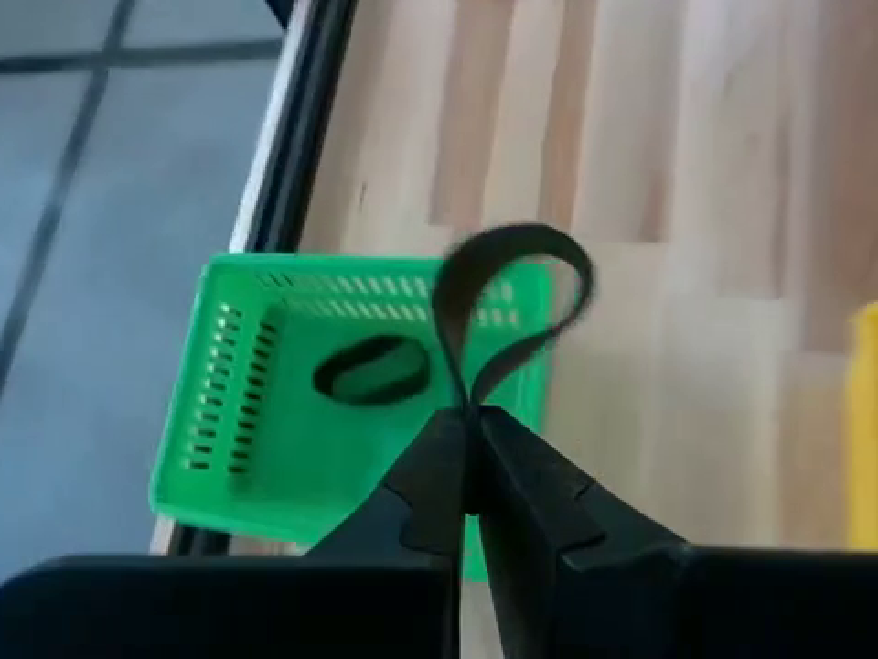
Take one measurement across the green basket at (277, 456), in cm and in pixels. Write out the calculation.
Actual size ≈ 11.1 cm
Edges: (287, 541), (332, 257)
Size in the image = √((332 − 287)² + (541 − 257)²) = 288 px
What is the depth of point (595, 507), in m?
0.07
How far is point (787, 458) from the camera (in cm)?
22.3
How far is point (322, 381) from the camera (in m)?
0.27
